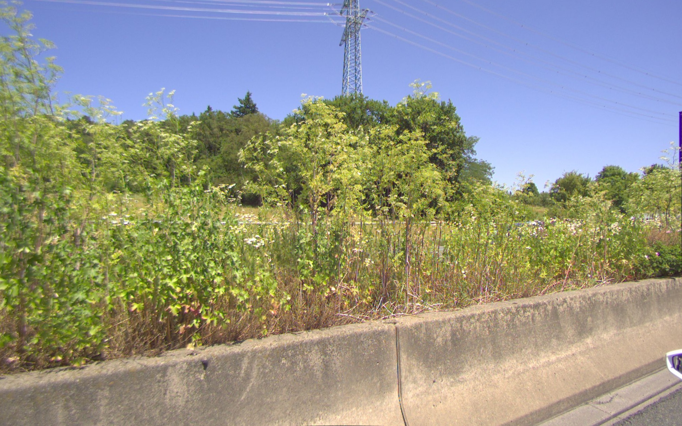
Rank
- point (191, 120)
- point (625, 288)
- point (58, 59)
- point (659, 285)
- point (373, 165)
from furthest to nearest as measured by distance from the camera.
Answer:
point (659, 285) > point (625, 288) > point (373, 165) > point (191, 120) > point (58, 59)

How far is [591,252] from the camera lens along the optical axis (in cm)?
483

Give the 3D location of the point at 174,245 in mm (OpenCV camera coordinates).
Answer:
(-937, 160, 1941)

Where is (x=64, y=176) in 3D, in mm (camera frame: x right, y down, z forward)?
(-1861, -251, 2333)

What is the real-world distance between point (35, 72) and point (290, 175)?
1584 millimetres

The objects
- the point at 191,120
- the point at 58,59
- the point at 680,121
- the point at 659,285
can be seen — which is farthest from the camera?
the point at 680,121

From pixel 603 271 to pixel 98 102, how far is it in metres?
5.36

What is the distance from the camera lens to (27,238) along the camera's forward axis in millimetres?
1614

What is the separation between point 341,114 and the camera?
8.28 feet

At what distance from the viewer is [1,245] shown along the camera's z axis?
60.6 inches

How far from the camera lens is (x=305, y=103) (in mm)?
2371

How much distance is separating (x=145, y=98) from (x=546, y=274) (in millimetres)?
4458

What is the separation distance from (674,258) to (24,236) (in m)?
6.43

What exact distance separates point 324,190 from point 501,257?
257cm

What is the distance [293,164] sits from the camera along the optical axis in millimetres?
2722

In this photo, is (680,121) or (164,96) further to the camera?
(680,121)

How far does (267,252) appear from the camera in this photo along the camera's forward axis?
2857 mm

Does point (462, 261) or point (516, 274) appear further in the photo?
point (516, 274)

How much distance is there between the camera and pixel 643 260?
4235 mm

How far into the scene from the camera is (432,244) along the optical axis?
3551 millimetres

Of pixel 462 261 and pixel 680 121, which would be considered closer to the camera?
pixel 462 261

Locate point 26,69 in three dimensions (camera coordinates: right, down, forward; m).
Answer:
(-1.71, -0.76, 1.89)

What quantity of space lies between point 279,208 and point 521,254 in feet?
8.65
